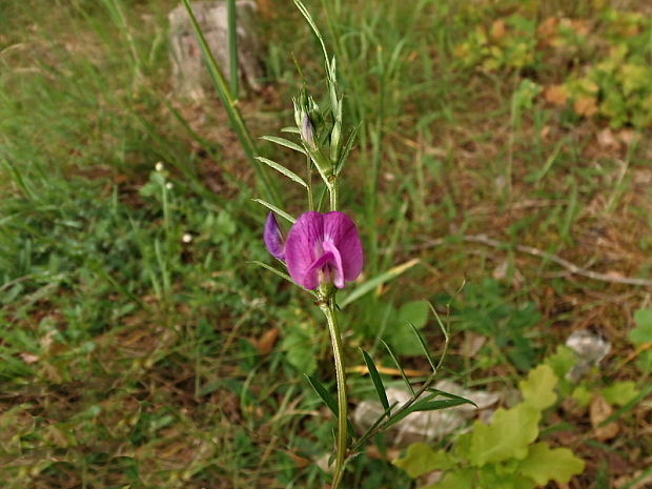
how far the yellow-green broad leaf at column 504, row 435 from the pink flower at column 318, row 248
[1] 56.6 cm
[2] 118.9 cm
[3] 26.9 cm
[4] 12.8 cm

[4] 12.8 cm

checking depth order, the spot at column 586, row 286 or the yellow-green broad leaf at column 504, row 435 nearer the camera?
[1] the spot at column 586, row 286
[2] the yellow-green broad leaf at column 504, row 435

[2] the yellow-green broad leaf at column 504, row 435

Report the depth value at the spot at column 200, row 278.
[1] 28.8 cm
[2] 42.9 cm
[3] 63.8 cm
[4] 19.4 cm

[2] 42.9 cm

what depth is the pink flower at
[1] 21.8 cm
[2] 6.3 cm
[3] 14.4 cm
[4] 9.5 cm

[1] 21.8 cm

What distance separates the spot at column 64, row 211 from the camera?
[1] 44.7 cm
[2] 28.5 cm
[3] 109.9 cm
[4] 70.0 cm

[1] 44.7 cm

How much distance separates the camera from the spot at column 212, row 230?
[1] 206.3 cm
[2] 123.8 cm
[3] 44.6 cm
[4] 74.3 cm

[3] 44.6 cm

how far apart the spot at column 200, row 278 and the spot at column 212, row 230
[1] 3.0 cm
[2] 5.0 cm

[1] 3.0 cm

How far do you reckon the spot at column 586, row 286 is from the spot at column 64, row 211?
[1] 27.8 cm
[2] 13.1 cm

[1] 27.8 cm

